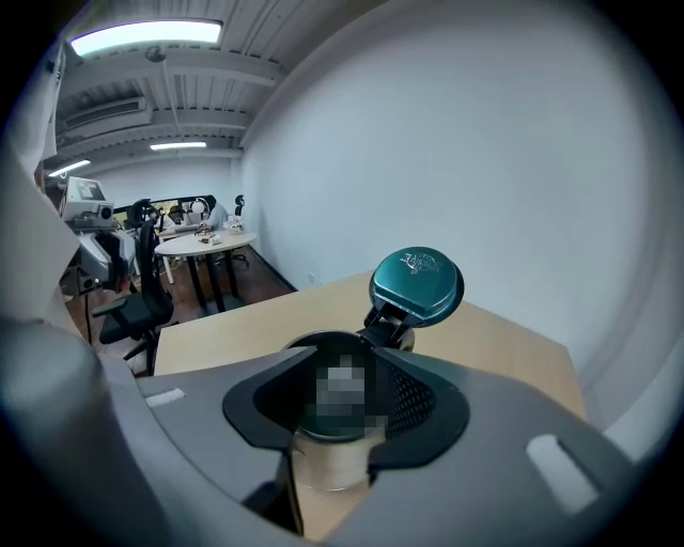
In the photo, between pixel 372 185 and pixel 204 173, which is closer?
pixel 372 185

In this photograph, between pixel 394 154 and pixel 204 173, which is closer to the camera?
pixel 394 154

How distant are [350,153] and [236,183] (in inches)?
181.12

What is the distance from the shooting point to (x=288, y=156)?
60.69 inches

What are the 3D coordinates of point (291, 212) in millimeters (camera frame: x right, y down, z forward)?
(-580, -661, 1691)

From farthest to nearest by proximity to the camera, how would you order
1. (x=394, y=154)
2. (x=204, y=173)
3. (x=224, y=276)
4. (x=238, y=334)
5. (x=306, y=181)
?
(x=204, y=173) > (x=224, y=276) > (x=306, y=181) > (x=394, y=154) > (x=238, y=334)

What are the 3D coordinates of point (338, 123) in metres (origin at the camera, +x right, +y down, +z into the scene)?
(-0.038, -1.085, 0.936)

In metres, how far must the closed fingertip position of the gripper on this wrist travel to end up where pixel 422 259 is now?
0.115

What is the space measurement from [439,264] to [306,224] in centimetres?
151.3

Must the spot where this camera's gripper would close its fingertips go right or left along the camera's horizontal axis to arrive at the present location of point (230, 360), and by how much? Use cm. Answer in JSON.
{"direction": "left", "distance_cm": 24.5}

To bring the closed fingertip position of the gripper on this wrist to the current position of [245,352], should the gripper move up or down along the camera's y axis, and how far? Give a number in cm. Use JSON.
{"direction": "down", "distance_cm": 13.5}

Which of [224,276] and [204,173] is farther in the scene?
[204,173]

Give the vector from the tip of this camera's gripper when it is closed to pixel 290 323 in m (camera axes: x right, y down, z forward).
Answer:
(-0.145, 0.095, 0.330)

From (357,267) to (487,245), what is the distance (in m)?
0.766

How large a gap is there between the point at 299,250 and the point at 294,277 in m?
0.411

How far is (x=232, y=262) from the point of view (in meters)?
1.661

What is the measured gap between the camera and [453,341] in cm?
39.7

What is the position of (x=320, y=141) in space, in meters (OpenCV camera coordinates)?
(-0.193, -1.078, 1.121)

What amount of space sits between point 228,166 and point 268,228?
352.1 centimetres

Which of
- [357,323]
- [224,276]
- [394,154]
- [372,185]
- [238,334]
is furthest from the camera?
[224,276]

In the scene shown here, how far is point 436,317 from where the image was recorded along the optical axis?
121mm

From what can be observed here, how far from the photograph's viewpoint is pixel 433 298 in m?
0.123

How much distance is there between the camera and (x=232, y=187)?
3939mm

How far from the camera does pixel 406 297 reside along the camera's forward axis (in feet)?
0.437

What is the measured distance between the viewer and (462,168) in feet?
1.684

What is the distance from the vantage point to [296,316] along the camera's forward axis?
0.465 m

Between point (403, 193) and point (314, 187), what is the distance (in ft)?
2.789
